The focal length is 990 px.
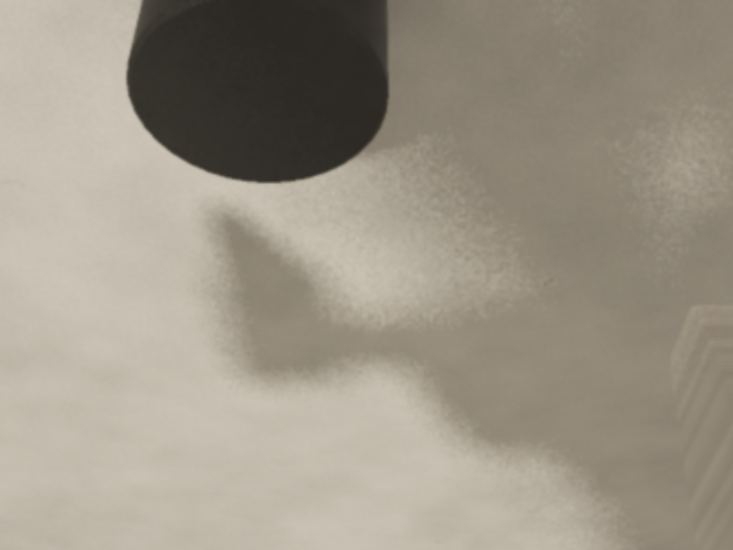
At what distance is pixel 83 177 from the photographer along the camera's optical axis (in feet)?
0.690

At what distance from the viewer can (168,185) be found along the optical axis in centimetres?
21.2

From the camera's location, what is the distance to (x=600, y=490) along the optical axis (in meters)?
0.333

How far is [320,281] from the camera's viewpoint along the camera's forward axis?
24.0cm

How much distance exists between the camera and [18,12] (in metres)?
0.176

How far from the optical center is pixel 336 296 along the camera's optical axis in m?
0.245

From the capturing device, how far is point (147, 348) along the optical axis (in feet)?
0.866

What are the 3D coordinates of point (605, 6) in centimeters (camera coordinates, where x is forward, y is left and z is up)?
(17.3, -4.2, 4.8)

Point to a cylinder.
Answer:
[261, 35]

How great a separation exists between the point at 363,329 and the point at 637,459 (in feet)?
0.371

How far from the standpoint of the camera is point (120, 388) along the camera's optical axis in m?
0.280

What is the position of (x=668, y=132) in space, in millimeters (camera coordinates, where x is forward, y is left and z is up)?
(199, -61, 29)

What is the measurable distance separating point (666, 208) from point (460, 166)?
4.8 cm

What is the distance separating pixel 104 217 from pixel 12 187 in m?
0.020
